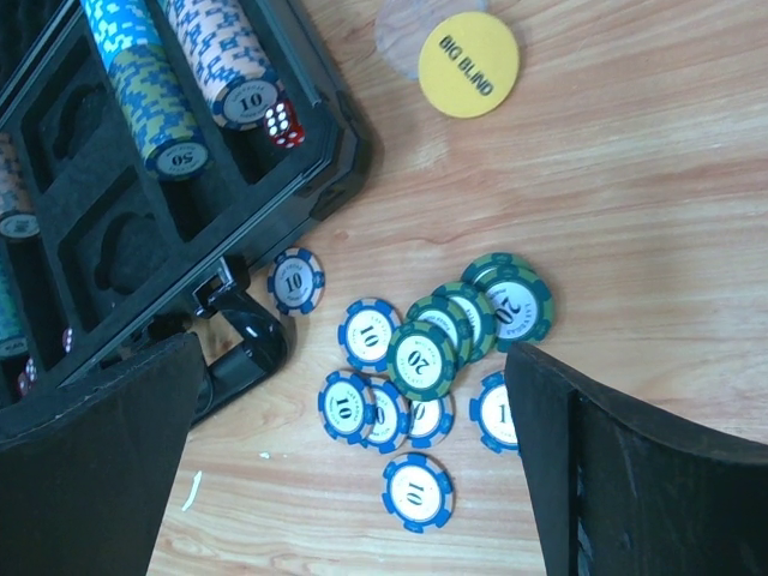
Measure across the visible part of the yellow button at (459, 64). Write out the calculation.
Physical span: about 4.7 cm
Opposite edges: (419, 64), (519, 64)
Span in pixels = 519 - 419 = 100 px
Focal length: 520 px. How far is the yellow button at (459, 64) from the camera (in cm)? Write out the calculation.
Depth = focal length * physical span / span in pixels = 520 * 4.7 / 100 = 24.4 cm
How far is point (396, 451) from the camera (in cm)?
26.9
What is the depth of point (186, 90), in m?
0.272
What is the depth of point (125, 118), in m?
0.300
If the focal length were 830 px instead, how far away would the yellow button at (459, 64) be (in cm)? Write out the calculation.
Depth = focal length * physical span / span in pixels = 830 * 4.7 / 100 = 39.0 cm
